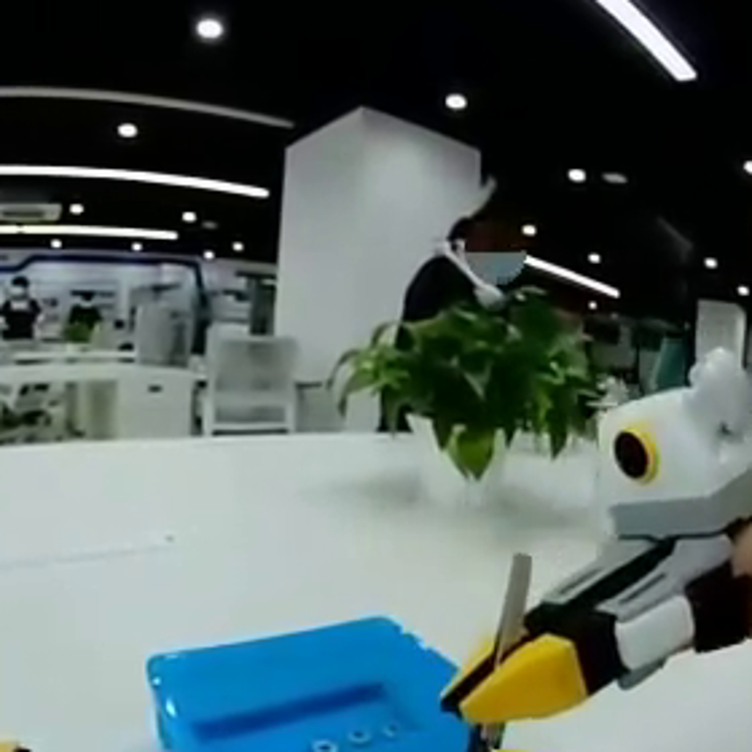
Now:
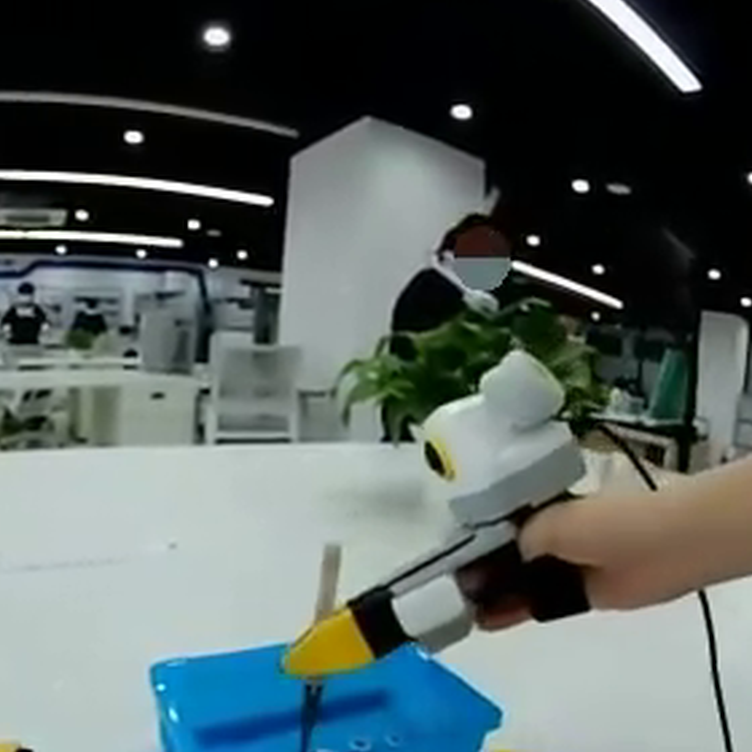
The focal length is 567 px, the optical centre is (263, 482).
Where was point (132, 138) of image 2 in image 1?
[127, 131]
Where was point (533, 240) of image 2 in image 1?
[528, 229]
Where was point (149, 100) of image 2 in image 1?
[143, 94]
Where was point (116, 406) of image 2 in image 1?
[113, 400]
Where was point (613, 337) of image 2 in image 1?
[610, 325]
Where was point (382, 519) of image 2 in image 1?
[382, 510]
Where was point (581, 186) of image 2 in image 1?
[577, 175]
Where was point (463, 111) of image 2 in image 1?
[457, 101]
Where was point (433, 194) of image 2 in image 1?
[429, 184]
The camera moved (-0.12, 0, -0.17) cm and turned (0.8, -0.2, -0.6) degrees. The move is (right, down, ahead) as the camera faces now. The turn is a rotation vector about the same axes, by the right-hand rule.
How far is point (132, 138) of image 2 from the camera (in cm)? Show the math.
In image 1: (127, 131)
Lens distortion: too large to triangulate
Estimated depth ≈ 374.0 cm
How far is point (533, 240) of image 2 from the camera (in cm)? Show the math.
In image 1: (528, 229)
Lens distortion: too large to triangulate
Estimated depth ≈ 430.6 cm
